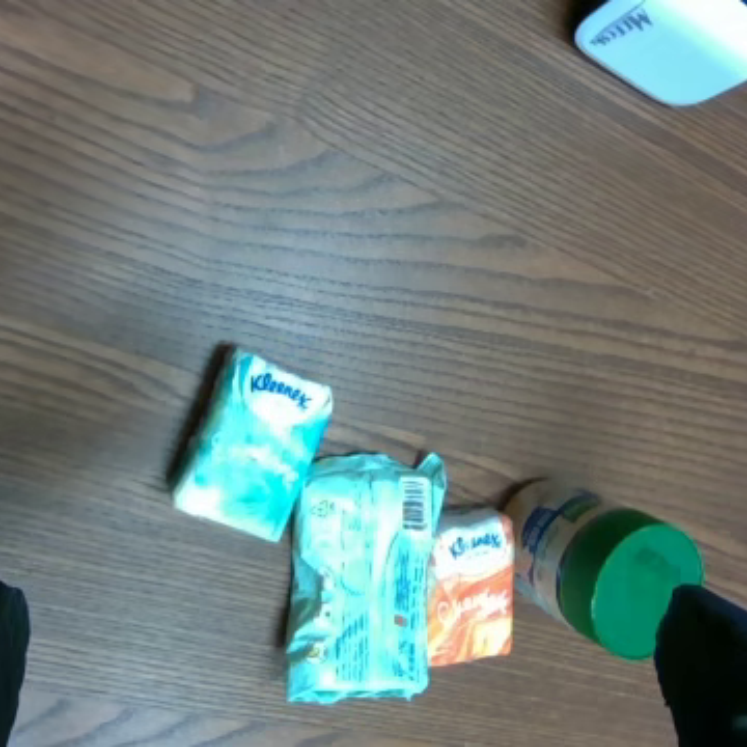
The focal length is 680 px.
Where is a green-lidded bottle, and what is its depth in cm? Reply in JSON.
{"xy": [606, 561], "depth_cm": 30.0}
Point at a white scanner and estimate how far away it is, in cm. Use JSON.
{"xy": [685, 48], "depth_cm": 33.2}
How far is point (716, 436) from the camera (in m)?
0.43
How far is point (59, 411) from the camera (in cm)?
29.5
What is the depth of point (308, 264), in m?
0.33
